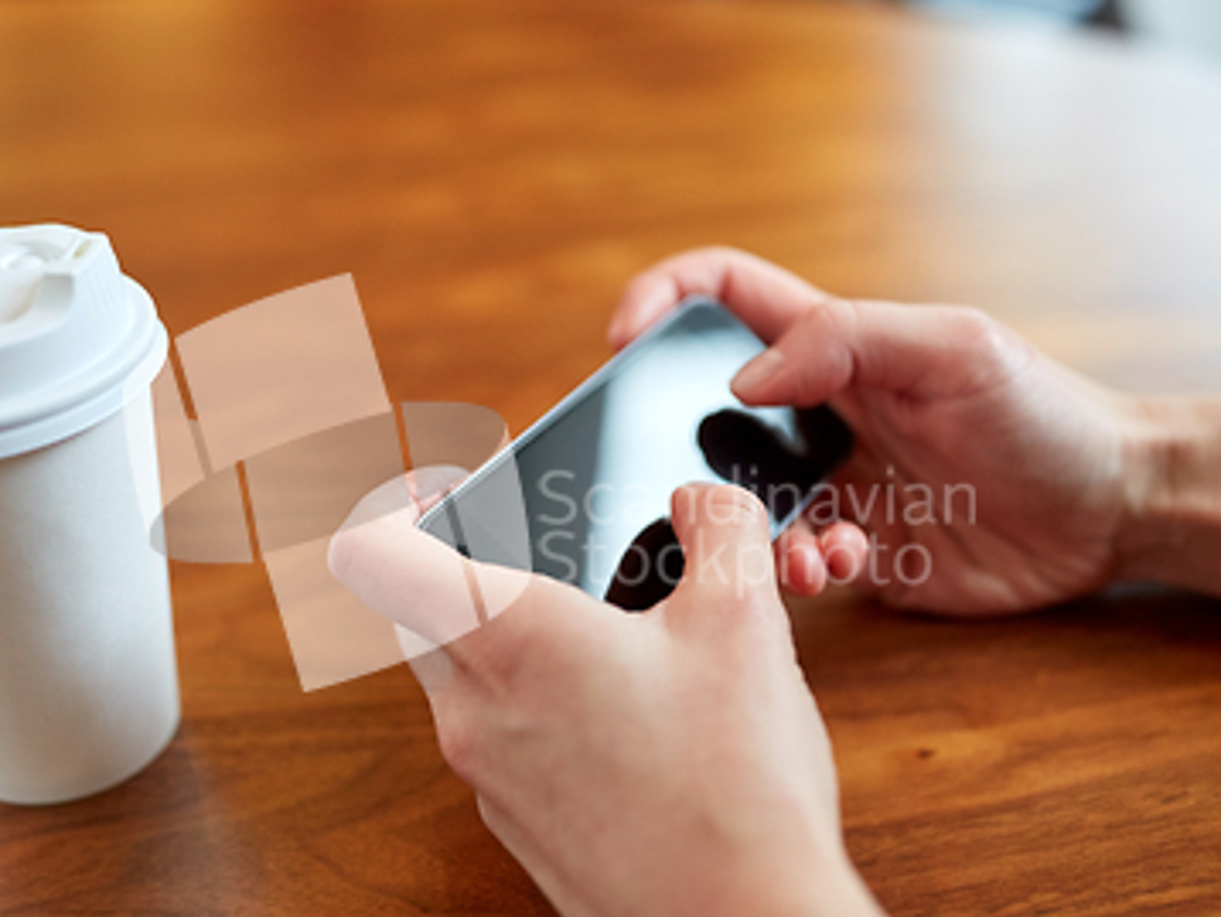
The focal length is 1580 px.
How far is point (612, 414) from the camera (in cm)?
42.5
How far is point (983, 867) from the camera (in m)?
0.362
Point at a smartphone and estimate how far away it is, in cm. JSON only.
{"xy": [639, 461], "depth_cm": 41.8}
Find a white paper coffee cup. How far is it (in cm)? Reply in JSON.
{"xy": [5, 492], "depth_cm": 32.9}
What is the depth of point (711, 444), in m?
0.436
